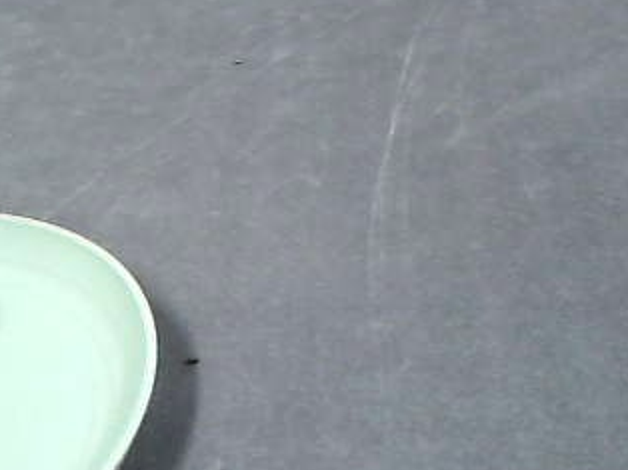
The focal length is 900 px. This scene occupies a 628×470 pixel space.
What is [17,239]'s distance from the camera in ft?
1.110

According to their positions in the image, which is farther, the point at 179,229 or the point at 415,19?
the point at 415,19

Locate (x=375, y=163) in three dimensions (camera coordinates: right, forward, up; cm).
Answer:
(2.7, 41.5, 3.2)

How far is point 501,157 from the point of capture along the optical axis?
415mm

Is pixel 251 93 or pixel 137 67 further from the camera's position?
pixel 137 67

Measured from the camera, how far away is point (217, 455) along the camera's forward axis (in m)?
0.275

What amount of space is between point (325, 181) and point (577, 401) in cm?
15.8

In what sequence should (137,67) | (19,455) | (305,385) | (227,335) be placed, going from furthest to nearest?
(137,67) → (227,335) → (305,385) → (19,455)

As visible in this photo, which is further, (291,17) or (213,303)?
(291,17)

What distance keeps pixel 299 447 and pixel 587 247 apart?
0.480 ft

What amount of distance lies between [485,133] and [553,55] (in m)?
0.089

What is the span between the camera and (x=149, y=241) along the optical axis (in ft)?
1.223

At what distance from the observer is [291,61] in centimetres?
50.9

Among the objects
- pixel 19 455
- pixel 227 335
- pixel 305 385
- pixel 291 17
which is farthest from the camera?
pixel 291 17

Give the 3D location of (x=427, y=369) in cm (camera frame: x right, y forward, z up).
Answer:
(3.8, 30.5, -4.5)

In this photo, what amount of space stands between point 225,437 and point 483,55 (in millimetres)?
293

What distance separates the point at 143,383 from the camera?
26.4cm

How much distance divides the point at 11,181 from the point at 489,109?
0.754 ft

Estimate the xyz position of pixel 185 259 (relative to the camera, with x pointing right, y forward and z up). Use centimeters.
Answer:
(-5.2, 36.1, -0.9)

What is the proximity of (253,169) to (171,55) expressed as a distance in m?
0.143

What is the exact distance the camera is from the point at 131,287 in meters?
0.303

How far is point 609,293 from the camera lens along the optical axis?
0.335 metres

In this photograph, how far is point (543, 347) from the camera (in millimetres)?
311
